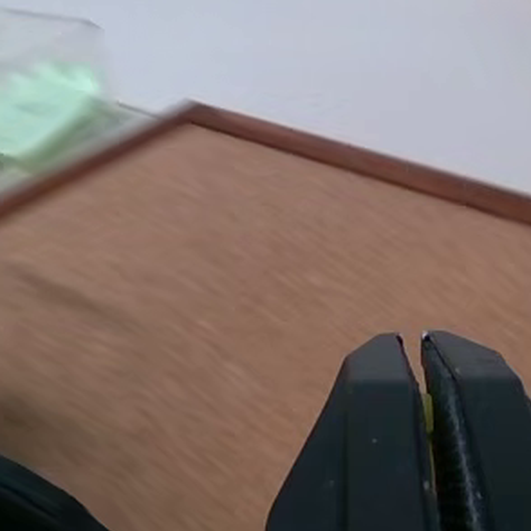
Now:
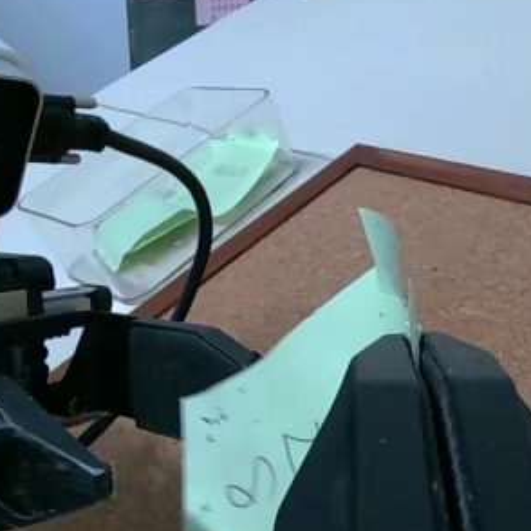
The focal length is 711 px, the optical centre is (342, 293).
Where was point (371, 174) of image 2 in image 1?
[202, 131]
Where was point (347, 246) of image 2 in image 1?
[173, 201]
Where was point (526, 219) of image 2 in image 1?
[375, 193]
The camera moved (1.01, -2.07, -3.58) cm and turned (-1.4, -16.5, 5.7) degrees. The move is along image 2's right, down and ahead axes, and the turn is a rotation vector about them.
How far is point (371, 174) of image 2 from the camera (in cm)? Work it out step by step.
Match in image 1: (202, 131)
Lens distortion: small
Without the rotation = (202, 131) rotated by (1.4, 16.5, -5.7) degrees = (392, 120)
Disparity in y = 120 - 174 = -54 px
Pixels from centre = 120 - 293 = -173 px
Depth = (focal length * move down - pixels from centre * move ahead) / disparity = (711 * (-2.07) - (-173) * (-3.58)) / (-54) = (-1471.77 - 619.34) / (-54) = -2091.11 / (-54) = 38.7 cm
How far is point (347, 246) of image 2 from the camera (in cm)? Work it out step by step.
Match in image 1: (173, 201)
Lens distortion: small
Without the rotation = (173, 201) rotated by (1.4, 16.5, -5.7) degrees = (371, 193)
Disparity in y = 193 - 246 = -53 px
Pixels from centre = 193 - 293 = -100 px
Depth = (focal length * move down - pixels from centre * move ahead) / disparity = (711 * (-2.07) - (-100) * (-3.58)) / (-53) = (-1471.77 - 358) / (-53) = -1829.77 / (-53) = 34.5 cm
